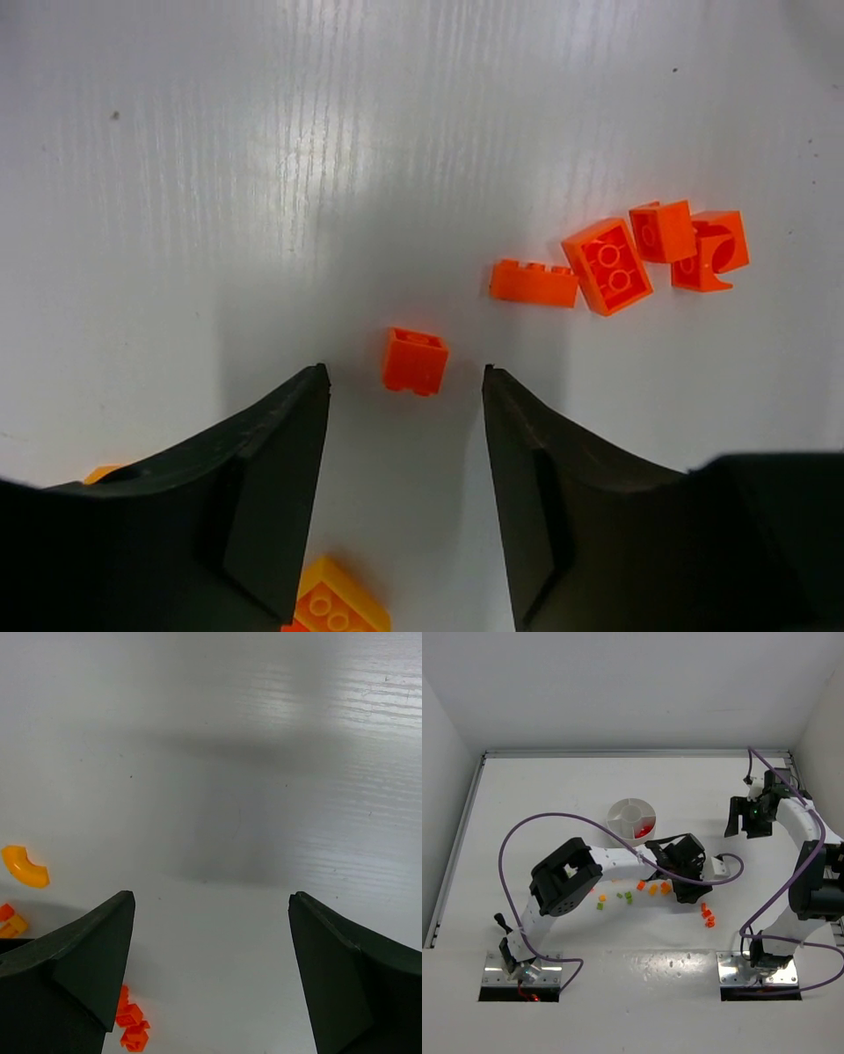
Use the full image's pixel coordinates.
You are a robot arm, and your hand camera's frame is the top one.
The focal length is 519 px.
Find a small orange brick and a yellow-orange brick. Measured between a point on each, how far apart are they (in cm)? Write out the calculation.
Small orange brick: at (415, 361), depth ≈ 14.3 cm
Yellow-orange brick: at (336, 599), depth ≈ 16.0 cm
Difference in the image plane ≈ 8.0 cm
Depth difference = 16.0 - 14.3 = 1.7 cm
Total distance = sqrt(difference in the image plane^2 + depth difference^2) = sqrt(8.0^2 + 1.7^2) = 8.2 cm
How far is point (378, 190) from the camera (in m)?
0.14
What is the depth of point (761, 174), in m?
0.16
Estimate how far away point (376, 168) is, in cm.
14.3
